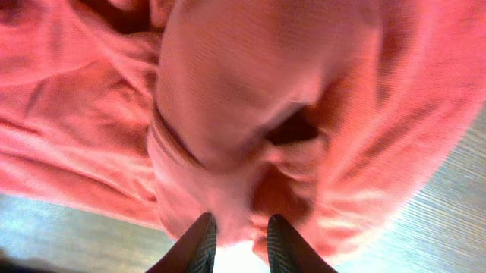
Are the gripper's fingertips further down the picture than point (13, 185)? Yes.
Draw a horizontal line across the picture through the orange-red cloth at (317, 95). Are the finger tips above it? No.
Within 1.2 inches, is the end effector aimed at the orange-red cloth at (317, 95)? no
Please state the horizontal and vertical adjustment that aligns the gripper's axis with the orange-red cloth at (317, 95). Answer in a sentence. In the gripper's own frame, pointing the fingers straight at the orange-red cloth at (317, 95) calls for a shift of 2.9 centimetres right and 4.6 centimetres up.
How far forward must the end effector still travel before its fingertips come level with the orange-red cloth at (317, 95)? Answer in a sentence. Measured along the approach axis, the fingertips are short of the orange-red cloth at (317, 95) by 1.9 centimetres.
